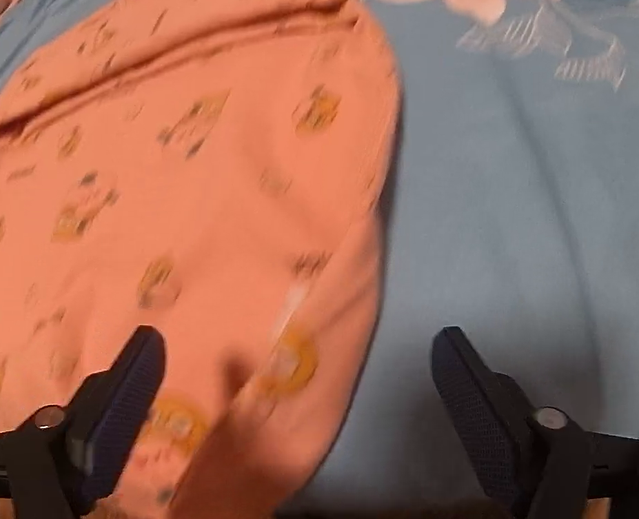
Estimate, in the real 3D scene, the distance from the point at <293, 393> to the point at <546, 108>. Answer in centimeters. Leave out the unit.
15.2
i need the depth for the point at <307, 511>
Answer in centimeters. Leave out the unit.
13.5
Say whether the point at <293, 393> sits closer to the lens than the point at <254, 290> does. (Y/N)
Y
